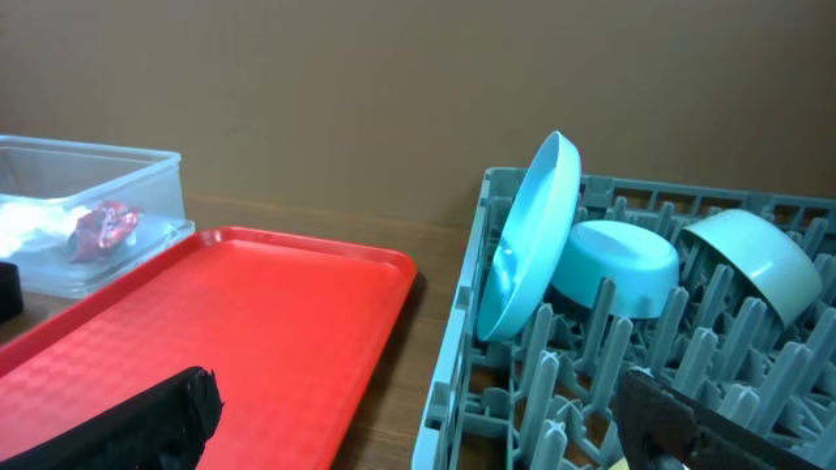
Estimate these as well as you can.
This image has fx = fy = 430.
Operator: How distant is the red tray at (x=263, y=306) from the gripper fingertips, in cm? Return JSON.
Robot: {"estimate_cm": 37.6}
